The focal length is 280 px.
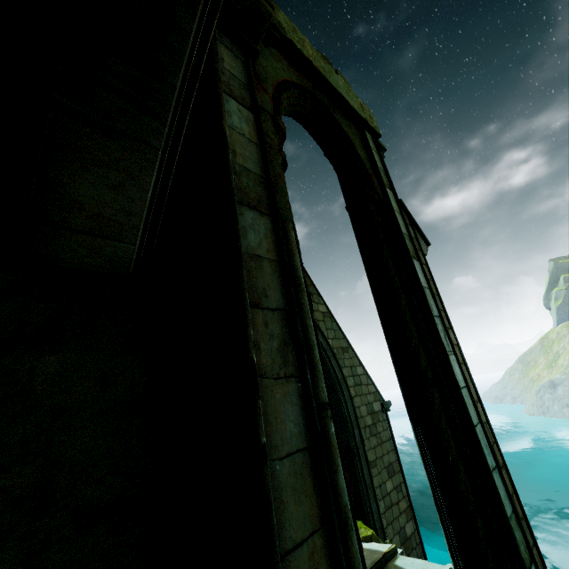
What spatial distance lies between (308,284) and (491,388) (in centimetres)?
8032

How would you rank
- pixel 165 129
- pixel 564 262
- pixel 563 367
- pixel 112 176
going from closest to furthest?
pixel 112 176, pixel 165 129, pixel 563 367, pixel 564 262

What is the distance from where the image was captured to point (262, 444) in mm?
1426

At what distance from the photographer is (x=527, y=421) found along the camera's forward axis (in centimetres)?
3916

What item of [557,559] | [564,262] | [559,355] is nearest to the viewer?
[557,559]

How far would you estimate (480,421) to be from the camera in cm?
385

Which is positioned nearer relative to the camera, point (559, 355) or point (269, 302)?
point (269, 302)

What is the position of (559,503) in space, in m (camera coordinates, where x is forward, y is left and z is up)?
(25.33, -24.50, -19.51)

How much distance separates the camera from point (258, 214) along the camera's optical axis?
2170mm

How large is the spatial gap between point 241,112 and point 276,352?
2.16 metres

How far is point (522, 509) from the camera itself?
3832 mm

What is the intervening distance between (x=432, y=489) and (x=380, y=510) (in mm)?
5272

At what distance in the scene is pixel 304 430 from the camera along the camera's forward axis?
168 cm

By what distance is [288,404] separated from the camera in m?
1.68

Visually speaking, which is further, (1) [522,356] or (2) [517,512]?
(1) [522,356]

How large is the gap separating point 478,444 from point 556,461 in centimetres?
3913

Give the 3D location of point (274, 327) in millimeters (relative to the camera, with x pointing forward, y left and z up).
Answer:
(1834, 66, -278)

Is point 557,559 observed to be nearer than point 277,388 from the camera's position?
No

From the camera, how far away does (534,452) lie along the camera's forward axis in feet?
112

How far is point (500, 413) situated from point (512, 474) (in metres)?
23.9

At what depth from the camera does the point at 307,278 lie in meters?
9.41

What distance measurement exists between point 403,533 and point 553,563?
2455 cm

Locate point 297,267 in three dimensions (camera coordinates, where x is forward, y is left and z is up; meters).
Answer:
(2.28, -0.10, 0.14)
